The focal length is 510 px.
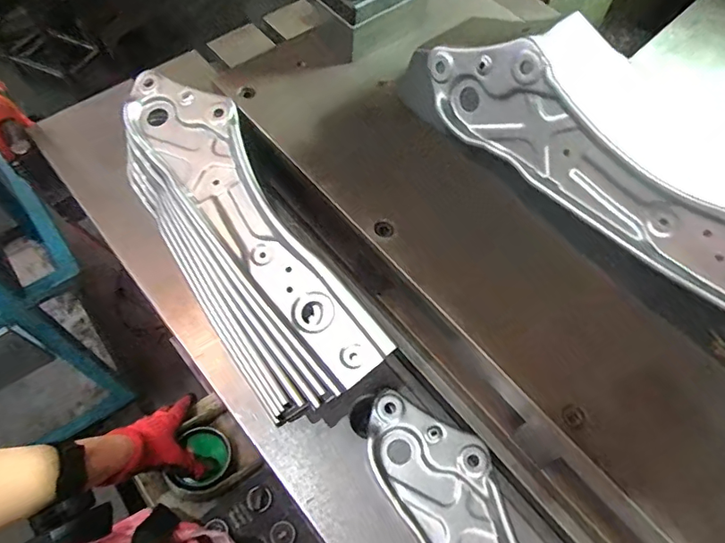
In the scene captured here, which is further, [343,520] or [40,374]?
[40,374]

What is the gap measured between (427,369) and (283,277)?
19.9 cm

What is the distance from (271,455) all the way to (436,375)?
7.91 inches

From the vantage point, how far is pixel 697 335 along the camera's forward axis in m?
0.457

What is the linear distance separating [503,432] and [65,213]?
717 millimetres

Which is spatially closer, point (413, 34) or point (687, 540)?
point (687, 540)

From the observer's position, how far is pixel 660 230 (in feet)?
1.439

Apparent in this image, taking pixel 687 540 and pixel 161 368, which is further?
pixel 161 368

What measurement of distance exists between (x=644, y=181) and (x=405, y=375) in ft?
1.108

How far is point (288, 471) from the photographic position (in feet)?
1.749

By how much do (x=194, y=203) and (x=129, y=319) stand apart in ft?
4.022

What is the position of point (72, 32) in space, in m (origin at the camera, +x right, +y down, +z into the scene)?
(-1.257, -1.037, 2.218)

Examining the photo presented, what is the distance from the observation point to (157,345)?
1.632m

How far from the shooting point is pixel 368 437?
0.543 meters

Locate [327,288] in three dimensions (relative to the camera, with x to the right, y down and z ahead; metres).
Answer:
(-0.035, 0.017, 0.519)

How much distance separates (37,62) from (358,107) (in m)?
2.274

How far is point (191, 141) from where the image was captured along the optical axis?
0.580m

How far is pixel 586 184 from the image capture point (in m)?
0.470

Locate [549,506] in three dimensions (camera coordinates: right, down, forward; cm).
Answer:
(19.2, 24.2, 52.6)

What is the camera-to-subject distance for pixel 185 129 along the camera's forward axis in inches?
23.12

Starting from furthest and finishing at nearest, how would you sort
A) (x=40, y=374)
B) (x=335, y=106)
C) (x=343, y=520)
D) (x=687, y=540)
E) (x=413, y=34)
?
(x=40, y=374) → (x=413, y=34) → (x=335, y=106) → (x=343, y=520) → (x=687, y=540)

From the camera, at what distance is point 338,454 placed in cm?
53.9

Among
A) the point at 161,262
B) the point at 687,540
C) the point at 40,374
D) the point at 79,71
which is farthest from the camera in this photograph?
the point at 79,71
